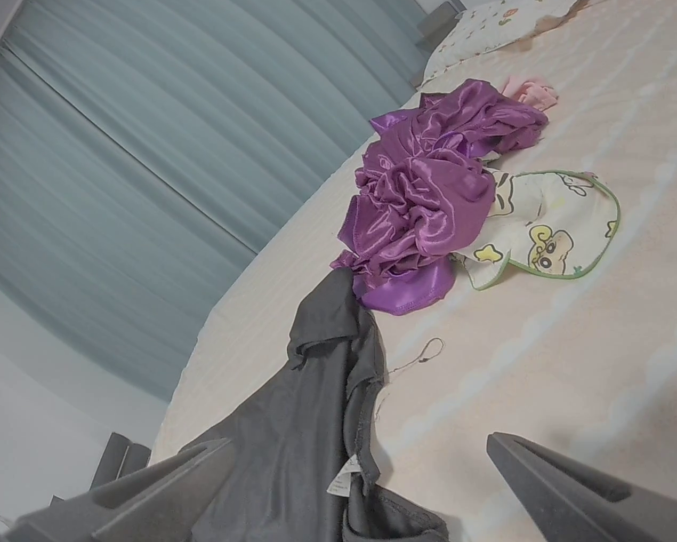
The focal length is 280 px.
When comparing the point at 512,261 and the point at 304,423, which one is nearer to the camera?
the point at 512,261

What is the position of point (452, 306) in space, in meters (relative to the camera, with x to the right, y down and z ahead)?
(0.099, 0.030, 0.227)

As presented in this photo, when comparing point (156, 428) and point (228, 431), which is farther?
point (156, 428)

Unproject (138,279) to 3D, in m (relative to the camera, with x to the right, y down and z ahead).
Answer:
(-1.331, 0.025, 1.620)

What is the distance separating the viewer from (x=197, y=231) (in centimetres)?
156.1

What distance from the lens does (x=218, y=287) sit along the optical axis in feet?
5.659

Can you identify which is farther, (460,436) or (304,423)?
(304,423)

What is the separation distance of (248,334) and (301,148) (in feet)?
3.875

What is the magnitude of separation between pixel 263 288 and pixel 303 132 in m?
1.033

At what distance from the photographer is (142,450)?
160.2 centimetres

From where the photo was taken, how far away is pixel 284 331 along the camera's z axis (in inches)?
18.28

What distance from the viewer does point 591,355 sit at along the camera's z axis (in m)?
0.117

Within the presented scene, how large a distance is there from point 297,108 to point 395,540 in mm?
1651

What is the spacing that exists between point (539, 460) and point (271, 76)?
169.1 cm

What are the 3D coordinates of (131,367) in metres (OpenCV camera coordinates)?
(-1.717, 0.739, 1.875)

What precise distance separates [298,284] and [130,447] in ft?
7.226

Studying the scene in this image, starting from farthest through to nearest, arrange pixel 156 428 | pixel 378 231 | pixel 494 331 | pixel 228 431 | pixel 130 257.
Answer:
pixel 156 428 → pixel 130 257 → pixel 228 431 → pixel 378 231 → pixel 494 331

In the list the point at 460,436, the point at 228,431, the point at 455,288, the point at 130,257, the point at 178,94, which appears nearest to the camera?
the point at 460,436

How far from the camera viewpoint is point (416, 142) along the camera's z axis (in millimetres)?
334

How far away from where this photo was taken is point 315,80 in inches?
52.56

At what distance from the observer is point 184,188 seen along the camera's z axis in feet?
4.746

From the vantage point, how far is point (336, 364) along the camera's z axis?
0.271 meters
